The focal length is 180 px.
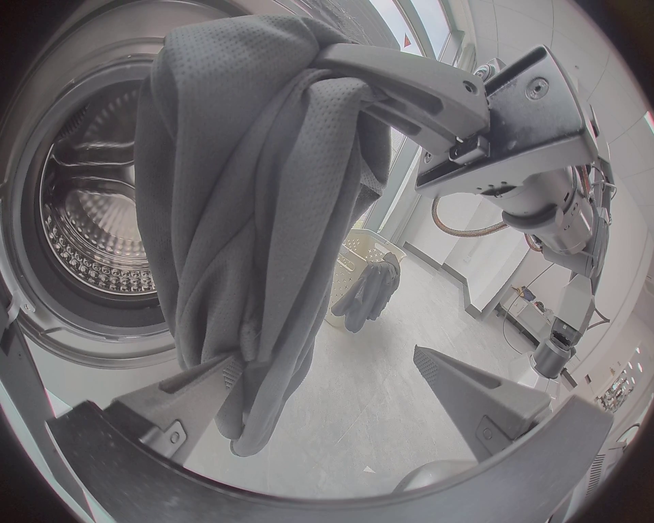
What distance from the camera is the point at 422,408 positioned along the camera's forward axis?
507mm

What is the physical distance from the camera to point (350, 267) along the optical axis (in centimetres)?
60.5

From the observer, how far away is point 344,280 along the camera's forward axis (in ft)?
2.09

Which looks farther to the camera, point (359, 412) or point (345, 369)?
point (345, 369)

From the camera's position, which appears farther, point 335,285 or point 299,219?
point 335,285

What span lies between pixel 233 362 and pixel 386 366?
0.75 metres

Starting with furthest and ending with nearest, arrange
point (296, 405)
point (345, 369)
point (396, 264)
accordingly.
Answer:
1. point (396, 264)
2. point (345, 369)
3. point (296, 405)

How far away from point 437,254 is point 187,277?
252.4 cm

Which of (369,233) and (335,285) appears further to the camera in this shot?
(369,233)

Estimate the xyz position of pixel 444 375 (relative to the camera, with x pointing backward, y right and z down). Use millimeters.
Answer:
(-66, 57, 55)

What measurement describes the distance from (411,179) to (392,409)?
2.01 meters

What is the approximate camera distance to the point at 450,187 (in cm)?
8.7

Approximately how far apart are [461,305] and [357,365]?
1.52m

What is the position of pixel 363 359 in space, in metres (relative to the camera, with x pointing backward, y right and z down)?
(-0.650, 0.149, 0.395)

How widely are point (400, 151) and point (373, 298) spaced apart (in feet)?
5.57

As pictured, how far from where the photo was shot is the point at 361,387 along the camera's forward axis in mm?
538

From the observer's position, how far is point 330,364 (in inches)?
23.04

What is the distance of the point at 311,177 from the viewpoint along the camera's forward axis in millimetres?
53

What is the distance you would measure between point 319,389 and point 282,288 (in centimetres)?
58.5

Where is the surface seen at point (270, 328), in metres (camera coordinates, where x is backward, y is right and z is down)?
(-0.072, -0.024, 0.029)

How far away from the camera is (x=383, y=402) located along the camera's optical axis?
1.659 feet

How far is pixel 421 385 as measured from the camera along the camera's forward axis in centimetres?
60.3

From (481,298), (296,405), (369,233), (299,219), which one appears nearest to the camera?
(299,219)
